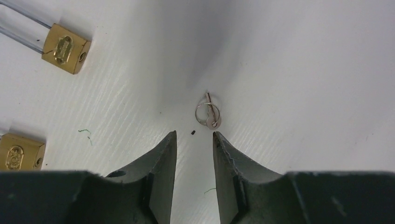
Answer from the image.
The gripper must shift which way to line up with the small silver key at (x=213, y=122), left or right?
=> right
